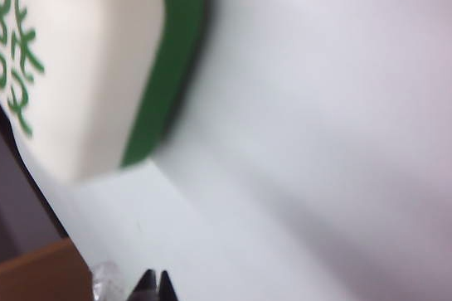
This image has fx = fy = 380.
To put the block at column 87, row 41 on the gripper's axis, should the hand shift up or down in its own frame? up
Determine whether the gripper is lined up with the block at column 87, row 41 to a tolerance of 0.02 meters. No
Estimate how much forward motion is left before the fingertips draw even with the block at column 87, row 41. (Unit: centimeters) 5.4
